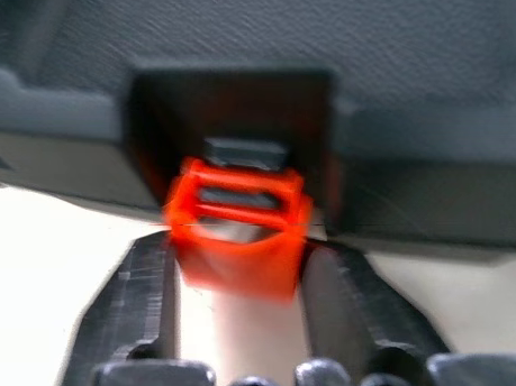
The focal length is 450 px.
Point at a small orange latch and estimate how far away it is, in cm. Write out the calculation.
Pixel: (262, 267)
Endpoints: (165, 218), (305, 237)
Size in pixels = √((305 - 165)² + (237 - 218)²) = 141 px
Physical size ≈ 2.6 cm
Distance from the camera = focal length × physical size / size in pixels = 450 × 2.6 / 141 = 8.3 cm
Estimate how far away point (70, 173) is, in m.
0.09
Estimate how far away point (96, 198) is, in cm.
10.5
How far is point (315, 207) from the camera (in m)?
0.09
